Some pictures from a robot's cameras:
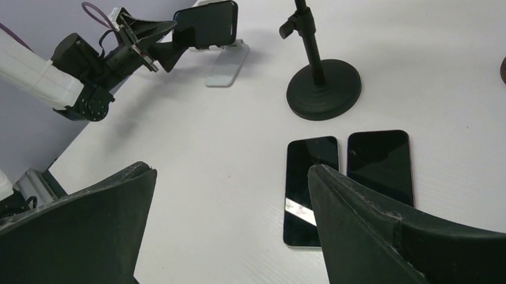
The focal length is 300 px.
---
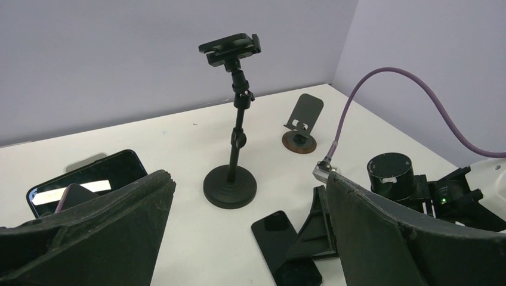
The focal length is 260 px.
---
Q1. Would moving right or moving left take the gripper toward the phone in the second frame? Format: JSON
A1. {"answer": "left"}

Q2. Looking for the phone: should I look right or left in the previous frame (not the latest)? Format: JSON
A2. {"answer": "right"}

